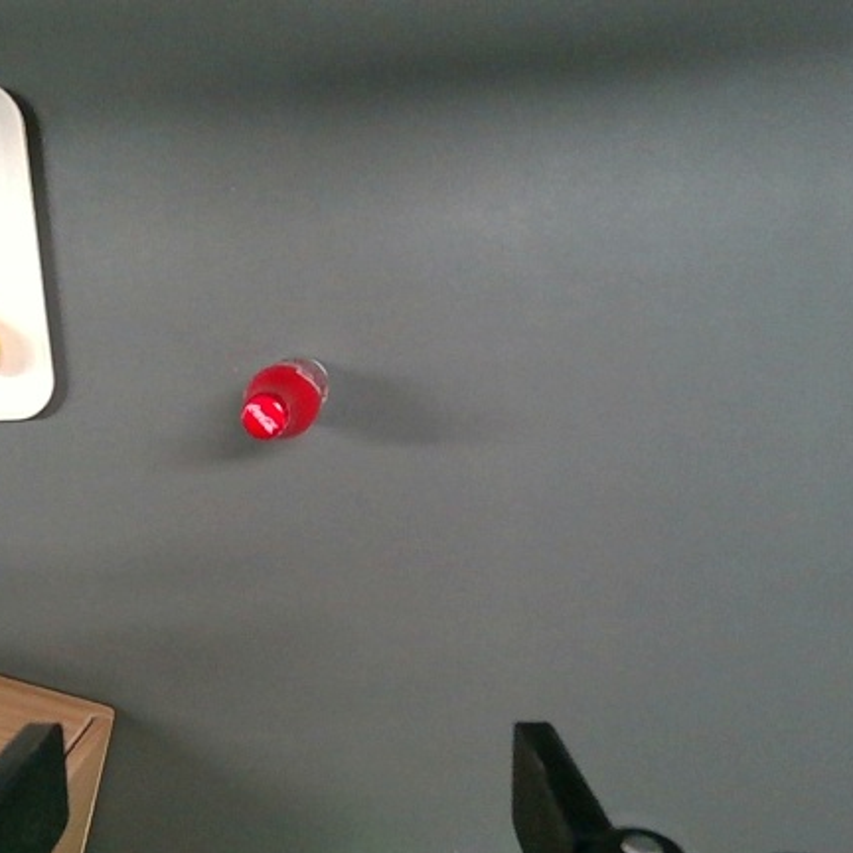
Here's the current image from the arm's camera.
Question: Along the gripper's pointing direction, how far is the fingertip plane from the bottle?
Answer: roughly 32.8 centimetres

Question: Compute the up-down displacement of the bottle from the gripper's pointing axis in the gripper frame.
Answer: up 6.2 centimetres

